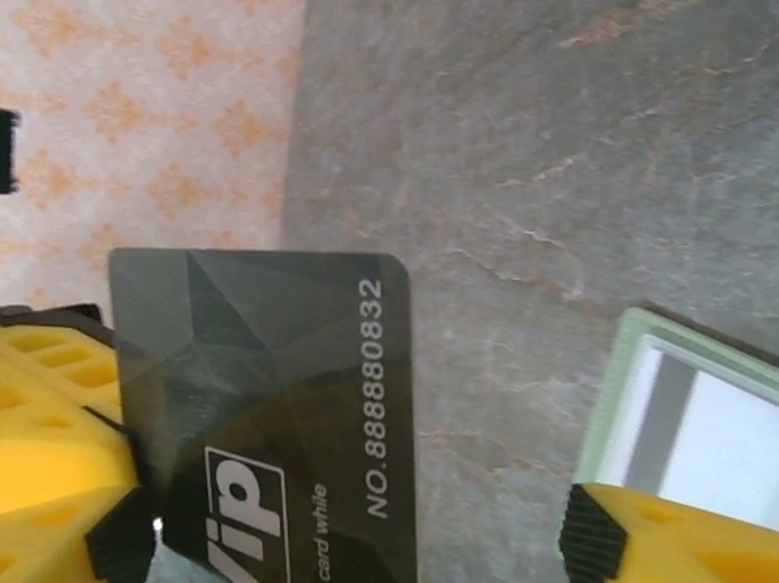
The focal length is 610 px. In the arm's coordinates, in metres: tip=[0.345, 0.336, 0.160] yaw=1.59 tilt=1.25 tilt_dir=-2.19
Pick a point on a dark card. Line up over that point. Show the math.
Dark card: at (263, 361)
Where the gripper would land: (353, 511)
Error right in the picture ≈ 0.011 m (measured in the arm's xy plane; from this camera angle, the point appears left of the landing spot)
Error up in the picture ≈ 0.023 m
Picture right, in the arm's axes = (cos(yaw), sin(yaw)) = (cos(1.59), sin(1.59)) = (-0.019, 1.000)
Picture up, in the arm's axes = (-sin(yaw), cos(yaw)) = (-1.000, -0.019)
Move = error right * picture right + error up * picture up = 0.011 * (-0.019, 1.000) + 0.023 * (-1.000, -0.019) = (-0.023, 0.011) m
Target = tip + move = (0.345, 0.336) + (-0.023, 0.011) = (0.322, 0.347) m
Distance to move = sqrt((-0.023)^2 + 0.011^2) = 0.025 m
Already lined up (within 0.02 m)? 0.025 >= 0.02, so no
